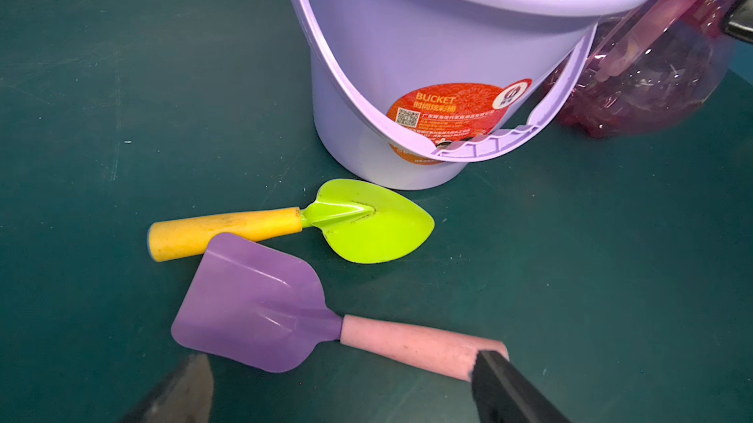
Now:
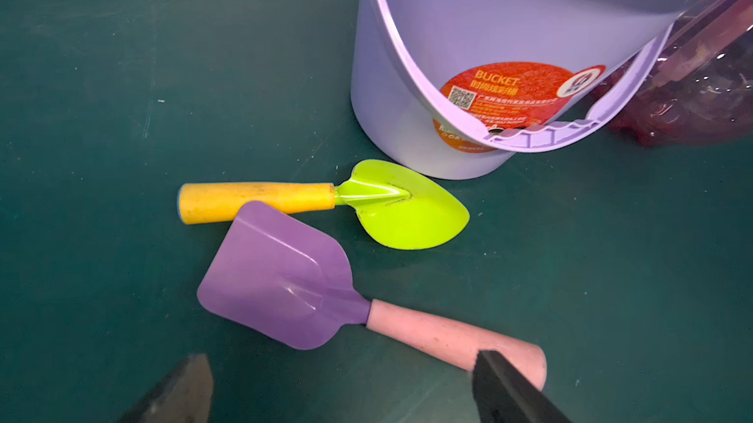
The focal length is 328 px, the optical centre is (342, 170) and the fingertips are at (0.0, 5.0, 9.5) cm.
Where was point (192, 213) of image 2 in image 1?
[163, 251]
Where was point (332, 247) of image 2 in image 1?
[302, 269]
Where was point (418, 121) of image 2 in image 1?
[374, 141]
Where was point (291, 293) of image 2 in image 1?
[265, 318]
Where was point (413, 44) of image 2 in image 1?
[356, 73]
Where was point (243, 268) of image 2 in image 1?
[216, 299]
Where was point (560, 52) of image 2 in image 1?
[486, 71]
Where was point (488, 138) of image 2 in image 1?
[436, 153]
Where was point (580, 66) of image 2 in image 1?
[507, 82]
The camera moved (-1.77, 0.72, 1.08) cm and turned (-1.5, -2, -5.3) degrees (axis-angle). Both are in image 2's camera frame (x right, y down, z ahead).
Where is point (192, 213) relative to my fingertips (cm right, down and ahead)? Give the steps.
In image 1: (163, 251)
Lens distortion: small
With the camera's turn undone = (163, 251) rotated by (1.5, 2, 5.3) degrees = (172, 225)
Parallax in x = 172 - 192 = -20 px
Pixels from centre = 172 - 342 = -170 px
Depth = (focal length * move right - pixels from centre * move ahead) / parallax = (328 * (-1.77) - (-170) * 1.08) / (-20) = (-580.56 - (-183.6)) / (-20) = -396.96 / (-20) = 19.8 cm
Right of the camera ≈ -9.1 cm
Down from the camera ≈ 2.4 cm
Offset = (right, down, depth) - fingertips = (-9.1, 2.4, 19.8) - (0.0, 5.0, 9.5) = (-9.1, -2.6, 10.3) cm
Would the fingertips close on that exact spot? no
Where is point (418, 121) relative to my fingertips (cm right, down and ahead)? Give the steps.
In image 1: (374, 141)
Lens distortion: small
With the camera's turn undone = (374, 141) rotated by (1.5, 2, 5.3) degrees = (389, 136)
Parallax in x = 389 - 418 = -29 px
Pixels from centre = 389 - 342 = 47 px
Depth = (focal length * move right - pixels from centre * move ahead) / parallax = (328 * (-1.77) - 47 * 1.08) / (-29) = (-580.56 - 50.76) / (-29) = -631.32 / (-29) = 21.8 cm
Right of the camera ≈ 5.1 cm
Down from the camera ≈ -3.1 cm
Offset = (right, down, depth) - fingertips = (5.1, -3.1, 21.8) - (0.0, 5.0, 9.5) = (5.1, -8.1, 12.3) cm
Would the fingertips close on that exact spot? no
